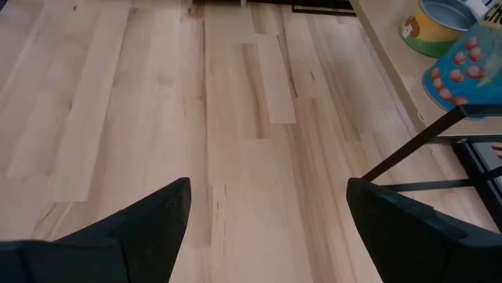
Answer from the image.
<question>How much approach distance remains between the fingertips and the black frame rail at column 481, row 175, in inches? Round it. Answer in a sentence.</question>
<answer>Ignoring sideways offset, the black frame rail at column 481, row 175 is ahead of the fingertips along the gripper's pointing direction by 9 inches.</answer>
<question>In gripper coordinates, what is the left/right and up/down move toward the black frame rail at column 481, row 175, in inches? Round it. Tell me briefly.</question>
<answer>Shift 13 inches to the right and 5 inches down.</answer>
